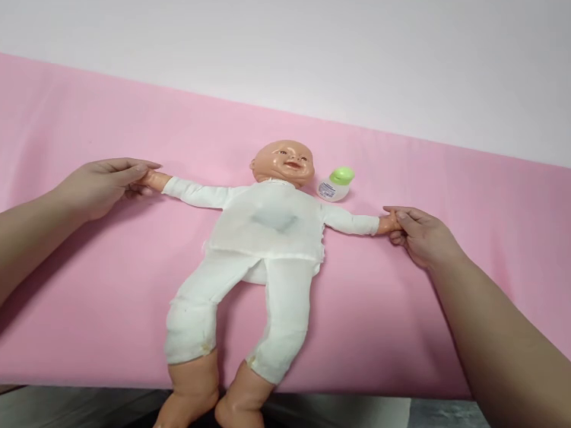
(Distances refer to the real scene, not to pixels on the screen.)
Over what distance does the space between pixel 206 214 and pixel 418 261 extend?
371mm

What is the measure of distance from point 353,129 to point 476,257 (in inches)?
21.85

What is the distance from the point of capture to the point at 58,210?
0.287 m

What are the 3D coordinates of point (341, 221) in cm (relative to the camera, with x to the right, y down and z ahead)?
(9.7, 1.4, 41.6)

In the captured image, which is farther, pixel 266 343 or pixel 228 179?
pixel 228 179

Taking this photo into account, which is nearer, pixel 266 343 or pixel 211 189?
pixel 266 343

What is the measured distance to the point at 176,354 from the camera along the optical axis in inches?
9.91

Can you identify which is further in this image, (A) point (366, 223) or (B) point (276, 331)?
(A) point (366, 223)

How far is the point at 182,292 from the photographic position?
28.1cm

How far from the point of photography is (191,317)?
10.21 inches

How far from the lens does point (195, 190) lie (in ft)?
1.290

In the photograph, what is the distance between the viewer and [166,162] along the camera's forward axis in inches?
18.42

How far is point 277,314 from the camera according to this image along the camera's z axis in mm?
277

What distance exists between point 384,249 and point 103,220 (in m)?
0.472

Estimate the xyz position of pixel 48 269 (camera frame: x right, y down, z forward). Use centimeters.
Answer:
(-29.9, 9.0, 31.7)

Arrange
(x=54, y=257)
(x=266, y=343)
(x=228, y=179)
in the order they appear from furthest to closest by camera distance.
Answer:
(x=228, y=179)
(x=54, y=257)
(x=266, y=343)

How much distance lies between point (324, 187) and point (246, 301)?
286mm

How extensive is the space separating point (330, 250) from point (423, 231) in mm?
152

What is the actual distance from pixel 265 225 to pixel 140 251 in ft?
0.622

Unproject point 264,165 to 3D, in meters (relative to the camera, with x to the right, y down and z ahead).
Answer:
(-0.037, -0.111, 0.394)

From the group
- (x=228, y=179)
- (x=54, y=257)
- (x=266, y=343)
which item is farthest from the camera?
(x=228, y=179)

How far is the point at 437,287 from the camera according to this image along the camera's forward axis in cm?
38.7

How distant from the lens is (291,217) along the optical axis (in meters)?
0.355
